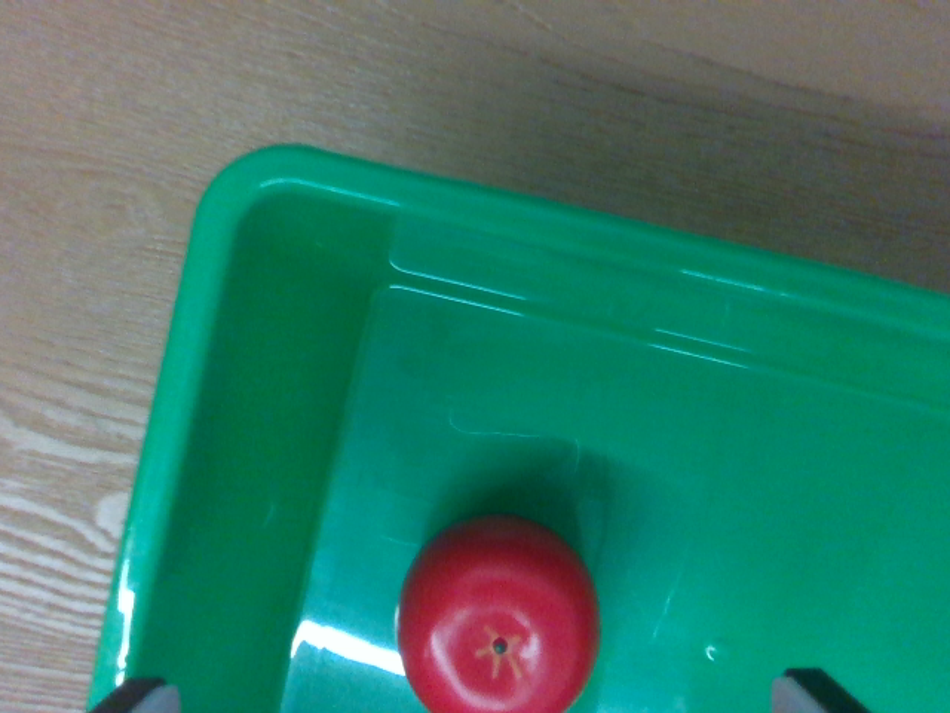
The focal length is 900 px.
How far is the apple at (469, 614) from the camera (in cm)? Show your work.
Real size ≈ 7.0 cm
Edge pixels: (398, 614), (597, 614)
Size in the image = 597 - 398 = 199 px
Distance = focal length · real size / size in the image = 900 · 7.0 / 199 = 31.7 cm
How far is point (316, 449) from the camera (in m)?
0.35
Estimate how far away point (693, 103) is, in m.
0.36
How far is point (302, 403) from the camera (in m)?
0.33
